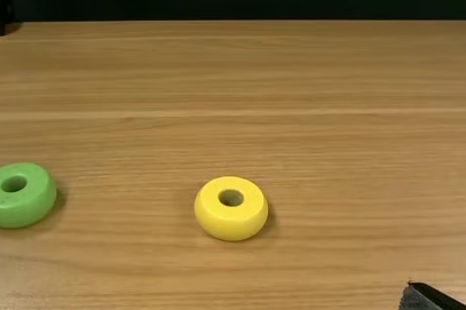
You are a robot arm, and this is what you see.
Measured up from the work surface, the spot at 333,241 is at 0.0 cm.
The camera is 22.7 cm above the work surface.
